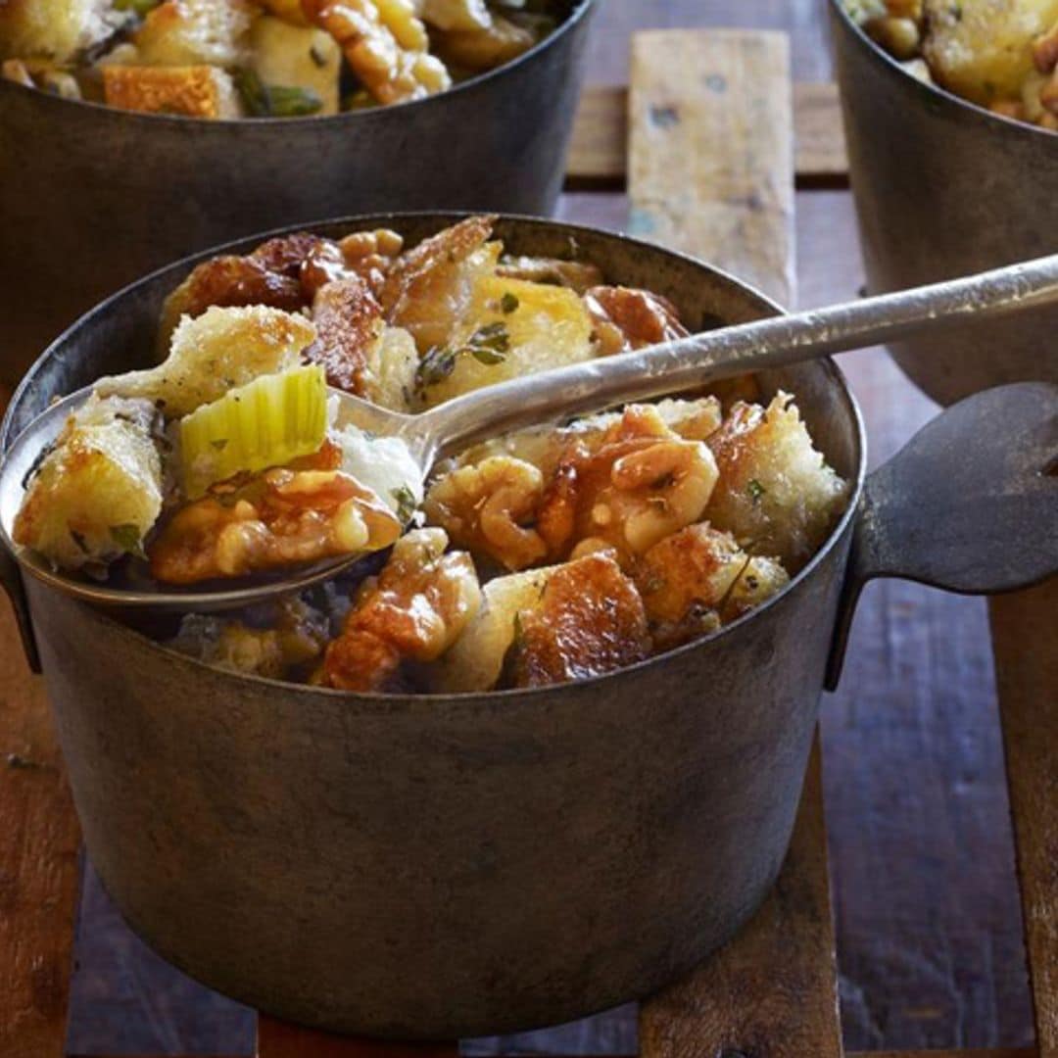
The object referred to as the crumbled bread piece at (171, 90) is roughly 2 cm long.
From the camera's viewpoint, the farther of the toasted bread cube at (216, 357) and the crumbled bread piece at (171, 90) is the crumbled bread piece.
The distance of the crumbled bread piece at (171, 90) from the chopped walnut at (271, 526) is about 12 cm.
